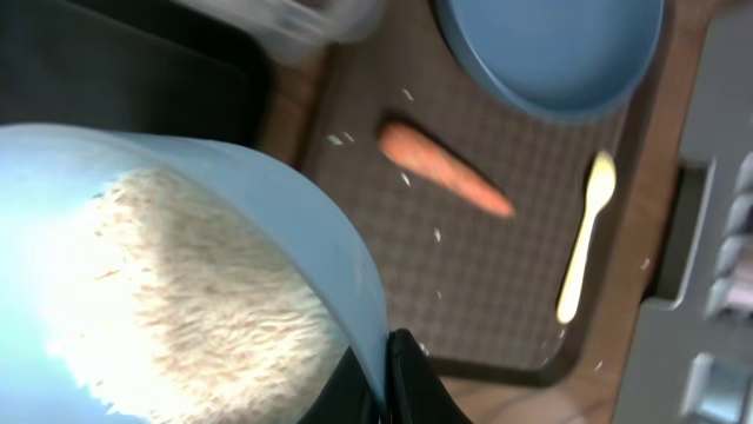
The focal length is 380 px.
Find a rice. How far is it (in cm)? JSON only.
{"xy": [200, 339], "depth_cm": 11.3}
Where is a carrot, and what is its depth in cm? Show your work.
Position in the image: (412, 151)
Opposite edges: (440, 185), (456, 159)
Apparent size = sqrt((456 - 440)^2 + (185 - 159)^2) = 31 px
Actual size ≈ 2.2 cm
Distance from the camera = focal length * actual size / apparent size = 380 * 2.2 / 31 = 27.0 cm
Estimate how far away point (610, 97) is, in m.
0.293
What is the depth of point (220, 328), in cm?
11.2
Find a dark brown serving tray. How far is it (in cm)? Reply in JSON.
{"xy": [472, 278], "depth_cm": 31.9}
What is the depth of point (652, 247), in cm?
40.1
